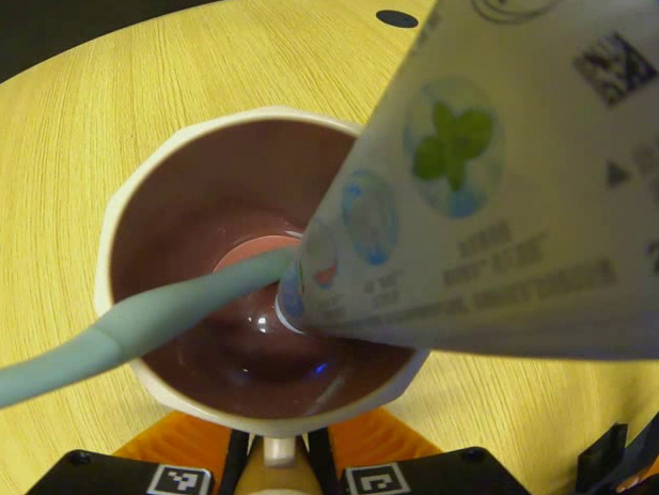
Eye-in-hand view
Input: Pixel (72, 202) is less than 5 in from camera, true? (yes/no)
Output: no
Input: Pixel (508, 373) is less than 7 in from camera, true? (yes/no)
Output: no
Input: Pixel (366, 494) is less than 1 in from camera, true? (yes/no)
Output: no
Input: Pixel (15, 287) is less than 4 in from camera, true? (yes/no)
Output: no
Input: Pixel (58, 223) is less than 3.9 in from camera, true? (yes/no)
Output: no
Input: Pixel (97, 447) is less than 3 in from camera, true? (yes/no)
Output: no
